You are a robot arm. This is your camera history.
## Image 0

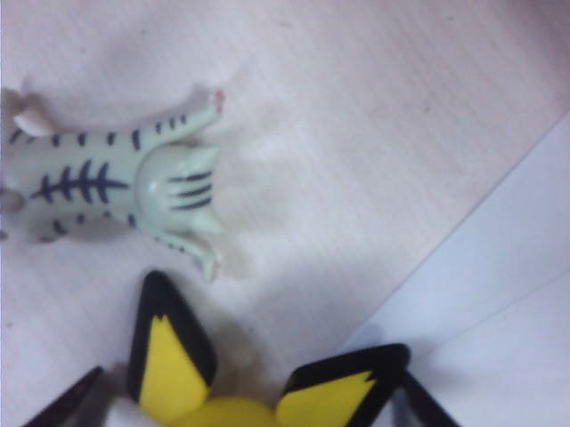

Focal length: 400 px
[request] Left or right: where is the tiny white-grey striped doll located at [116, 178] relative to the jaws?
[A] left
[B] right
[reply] A
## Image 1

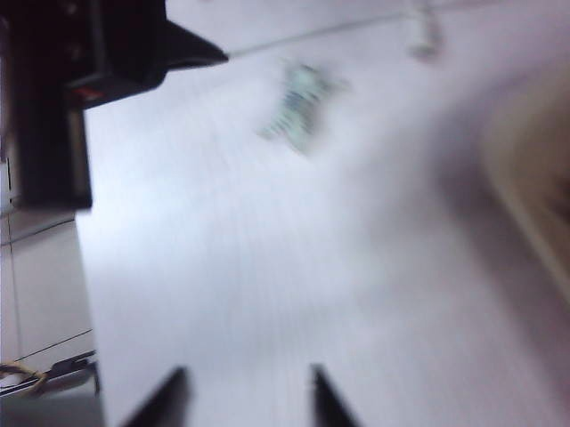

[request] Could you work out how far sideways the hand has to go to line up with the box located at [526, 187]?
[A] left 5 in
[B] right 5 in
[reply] B
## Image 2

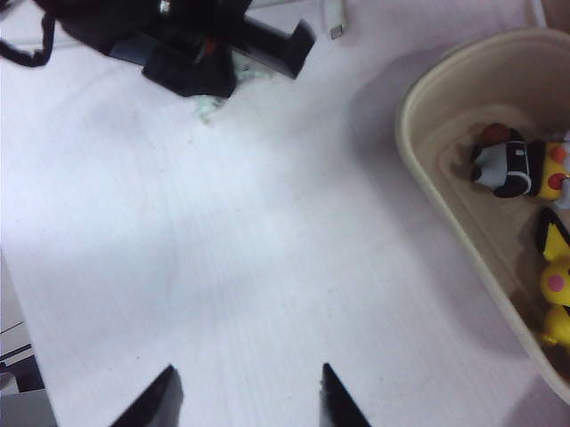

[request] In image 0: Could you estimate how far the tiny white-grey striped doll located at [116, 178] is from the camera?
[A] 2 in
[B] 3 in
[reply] B
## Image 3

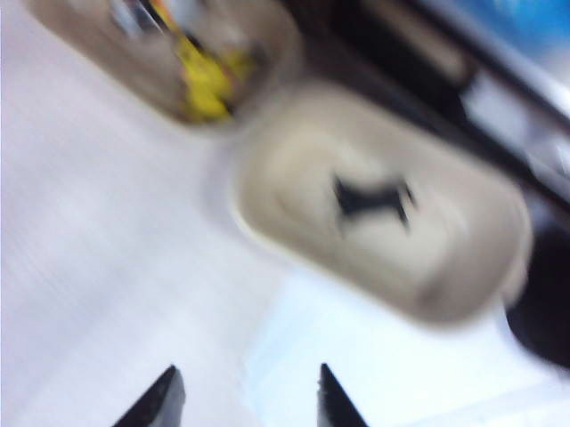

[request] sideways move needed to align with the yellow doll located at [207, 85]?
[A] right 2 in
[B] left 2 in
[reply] B
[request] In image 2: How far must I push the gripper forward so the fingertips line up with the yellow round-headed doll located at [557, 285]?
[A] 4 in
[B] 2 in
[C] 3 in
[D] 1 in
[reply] A
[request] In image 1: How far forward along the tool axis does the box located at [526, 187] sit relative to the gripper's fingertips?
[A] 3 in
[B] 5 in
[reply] B
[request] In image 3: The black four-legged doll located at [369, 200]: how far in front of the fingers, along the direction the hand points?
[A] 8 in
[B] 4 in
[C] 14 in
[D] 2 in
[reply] A
